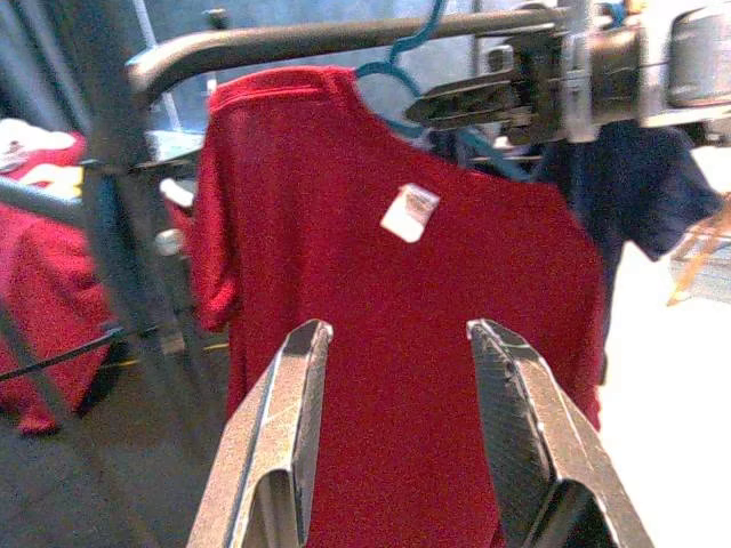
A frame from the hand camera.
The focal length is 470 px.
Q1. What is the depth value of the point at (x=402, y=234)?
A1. 366 millimeters

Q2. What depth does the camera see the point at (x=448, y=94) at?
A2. 292 millimeters

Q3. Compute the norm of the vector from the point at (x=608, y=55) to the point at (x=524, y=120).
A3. 54 millimeters

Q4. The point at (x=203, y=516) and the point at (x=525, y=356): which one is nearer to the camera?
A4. The point at (x=203, y=516)

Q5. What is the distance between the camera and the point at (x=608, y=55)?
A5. 246 millimeters

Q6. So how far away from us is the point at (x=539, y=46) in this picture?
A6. 258 millimeters

